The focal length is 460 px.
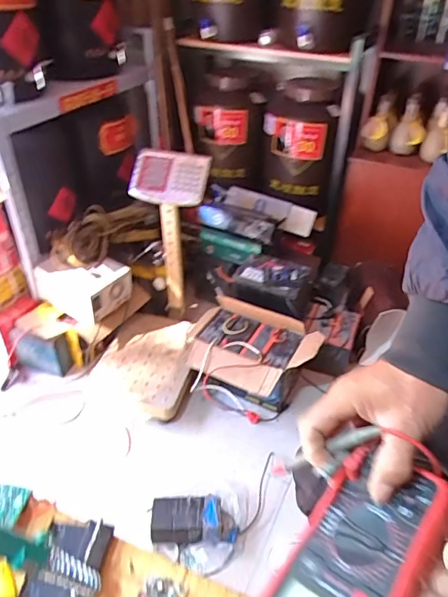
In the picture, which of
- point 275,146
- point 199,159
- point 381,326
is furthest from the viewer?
point 275,146

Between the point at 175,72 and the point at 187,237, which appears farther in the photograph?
the point at 187,237

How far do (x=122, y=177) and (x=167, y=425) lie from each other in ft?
3.227

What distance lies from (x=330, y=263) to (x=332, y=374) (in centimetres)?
54.7

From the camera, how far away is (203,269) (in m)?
1.869

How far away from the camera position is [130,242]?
1741 millimetres

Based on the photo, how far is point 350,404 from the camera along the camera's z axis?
0.393m

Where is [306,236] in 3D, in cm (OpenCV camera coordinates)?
(32.7, -24.8, 184.9)

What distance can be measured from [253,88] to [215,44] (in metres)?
0.246

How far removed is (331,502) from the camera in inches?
15.29

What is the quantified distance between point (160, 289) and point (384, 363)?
4.571 ft

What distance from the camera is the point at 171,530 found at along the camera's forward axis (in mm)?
1153

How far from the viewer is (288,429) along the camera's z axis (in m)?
1.458

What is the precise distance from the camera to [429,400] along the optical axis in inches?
14.53

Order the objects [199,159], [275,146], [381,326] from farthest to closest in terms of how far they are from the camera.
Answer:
[275,146], [381,326], [199,159]

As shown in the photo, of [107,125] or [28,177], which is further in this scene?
[107,125]

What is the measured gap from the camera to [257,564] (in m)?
1.143

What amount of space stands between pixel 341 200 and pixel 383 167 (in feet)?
0.651

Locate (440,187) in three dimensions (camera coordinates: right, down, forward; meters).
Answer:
(0.189, -0.097, 0.404)

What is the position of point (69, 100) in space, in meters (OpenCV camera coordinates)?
(-0.468, -0.598, 1.404)

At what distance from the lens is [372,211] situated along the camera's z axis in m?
1.898

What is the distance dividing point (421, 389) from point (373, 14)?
64.49 inches
